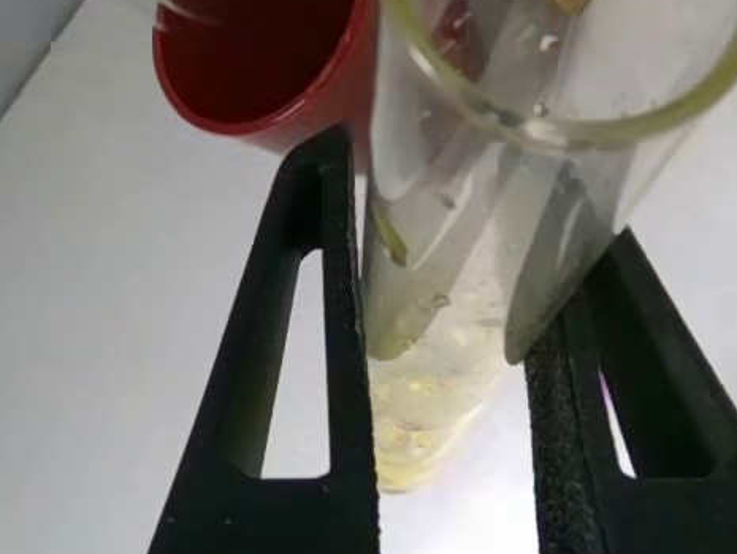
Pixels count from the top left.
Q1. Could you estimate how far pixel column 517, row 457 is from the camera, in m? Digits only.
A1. 0.339

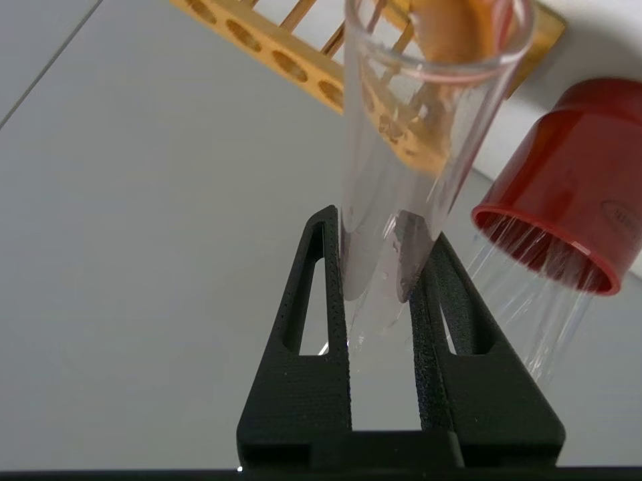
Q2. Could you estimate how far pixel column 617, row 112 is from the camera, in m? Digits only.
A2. 0.200

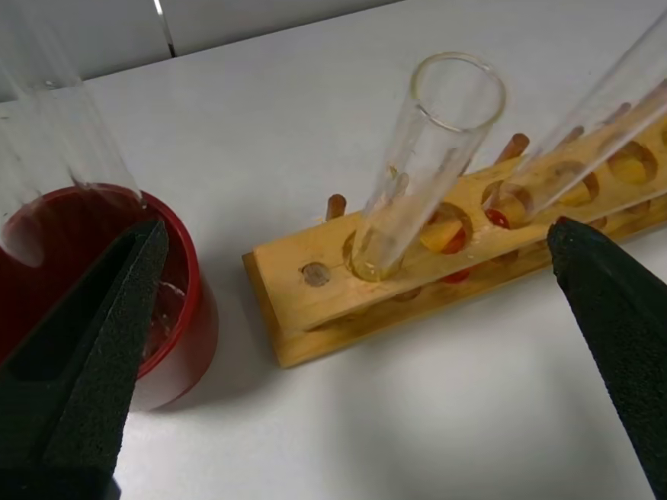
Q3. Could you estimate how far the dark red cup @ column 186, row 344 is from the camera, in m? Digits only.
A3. 0.179

